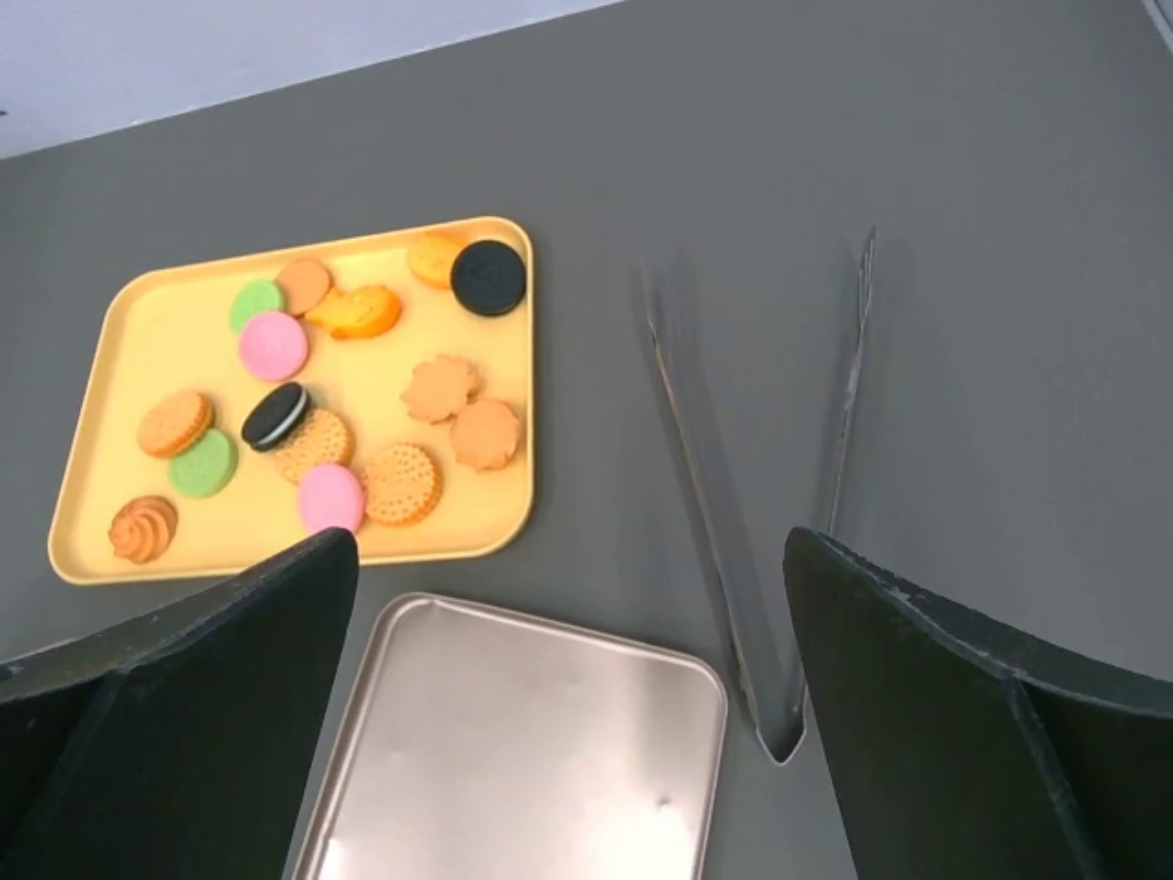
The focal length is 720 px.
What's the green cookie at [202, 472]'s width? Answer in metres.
0.043 metres

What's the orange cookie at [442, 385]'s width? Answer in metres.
0.044 metres

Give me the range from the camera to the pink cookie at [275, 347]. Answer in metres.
0.448 metres

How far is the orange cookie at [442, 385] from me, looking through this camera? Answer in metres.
0.419 metres

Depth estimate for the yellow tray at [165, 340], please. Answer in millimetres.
485 millimetres

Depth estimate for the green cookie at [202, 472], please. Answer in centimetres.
43.3 centimetres

